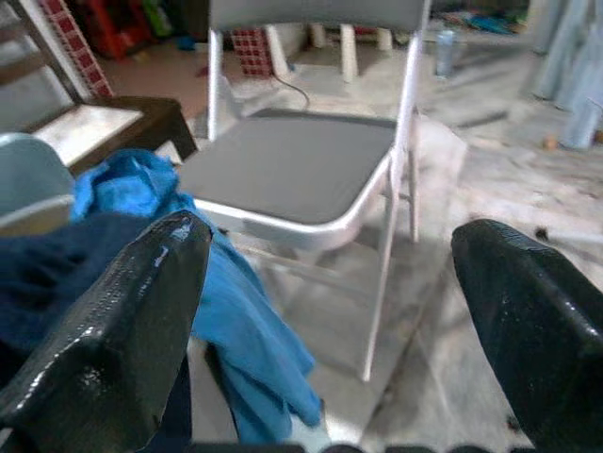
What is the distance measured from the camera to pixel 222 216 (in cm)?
59.5

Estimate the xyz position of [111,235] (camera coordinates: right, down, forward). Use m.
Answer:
(-0.149, 0.010, 0.301)

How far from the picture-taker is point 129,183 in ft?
1.174

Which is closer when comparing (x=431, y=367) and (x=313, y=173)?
(x=313, y=173)

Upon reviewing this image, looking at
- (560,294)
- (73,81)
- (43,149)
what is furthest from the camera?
(73,81)

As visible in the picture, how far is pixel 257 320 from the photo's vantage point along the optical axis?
300 mm

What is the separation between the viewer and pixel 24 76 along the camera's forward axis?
0.983 metres

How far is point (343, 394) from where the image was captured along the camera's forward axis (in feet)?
2.570

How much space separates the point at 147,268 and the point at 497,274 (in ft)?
0.230

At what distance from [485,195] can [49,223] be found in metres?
1.071

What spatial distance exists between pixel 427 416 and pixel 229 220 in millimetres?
532

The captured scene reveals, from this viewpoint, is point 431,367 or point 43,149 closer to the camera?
point 43,149

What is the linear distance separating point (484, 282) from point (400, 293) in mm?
875

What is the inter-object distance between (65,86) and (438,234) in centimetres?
110.5

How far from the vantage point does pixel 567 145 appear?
1200 mm

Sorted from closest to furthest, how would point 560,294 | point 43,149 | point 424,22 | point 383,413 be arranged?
1. point 560,294
2. point 43,149
3. point 424,22
4. point 383,413

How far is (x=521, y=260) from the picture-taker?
0.241 feet

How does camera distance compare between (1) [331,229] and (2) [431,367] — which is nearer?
(1) [331,229]

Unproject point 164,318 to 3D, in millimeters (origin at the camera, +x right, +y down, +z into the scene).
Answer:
(-26, 18, 73)

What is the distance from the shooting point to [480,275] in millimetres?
89

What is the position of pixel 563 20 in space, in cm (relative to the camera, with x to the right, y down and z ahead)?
(88.0, -67.9, 128.0)

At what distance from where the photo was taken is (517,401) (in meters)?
0.076

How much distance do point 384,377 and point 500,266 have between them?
2.598 feet
